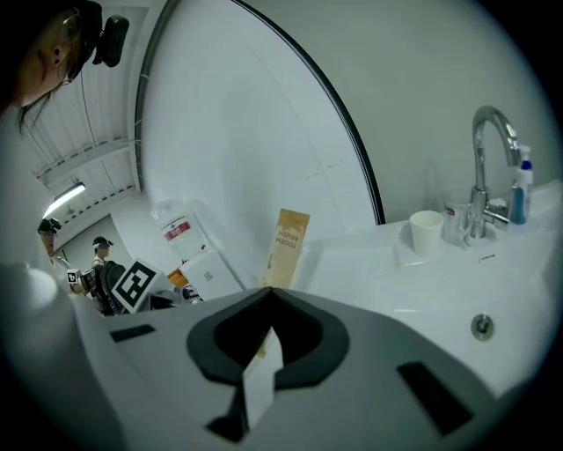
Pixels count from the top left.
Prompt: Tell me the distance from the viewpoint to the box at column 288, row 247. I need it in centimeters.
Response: 19.3 cm

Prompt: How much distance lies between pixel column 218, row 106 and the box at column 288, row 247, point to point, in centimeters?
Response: 60.4 cm

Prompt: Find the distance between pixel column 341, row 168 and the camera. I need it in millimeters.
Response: 311 mm

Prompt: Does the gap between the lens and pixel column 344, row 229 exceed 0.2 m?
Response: yes

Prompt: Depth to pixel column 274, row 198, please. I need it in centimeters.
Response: 47.1 cm

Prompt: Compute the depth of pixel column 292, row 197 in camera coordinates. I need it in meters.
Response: 0.430 m

